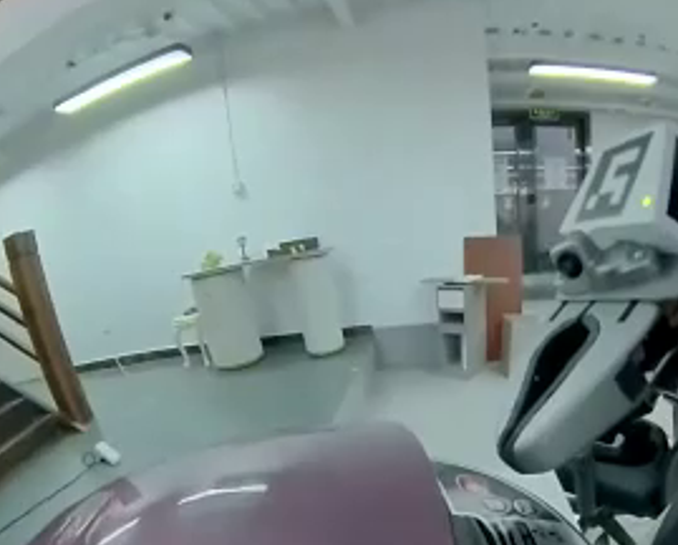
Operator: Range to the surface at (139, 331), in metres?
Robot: Approximately 3.58 meters
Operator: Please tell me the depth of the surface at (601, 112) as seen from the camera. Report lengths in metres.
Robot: Approximately 4.24 meters
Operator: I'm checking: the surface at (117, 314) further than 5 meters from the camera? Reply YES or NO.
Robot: NO
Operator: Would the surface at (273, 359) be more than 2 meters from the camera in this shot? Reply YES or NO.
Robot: YES
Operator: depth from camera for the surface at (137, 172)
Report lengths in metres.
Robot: Approximately 3.38 meters
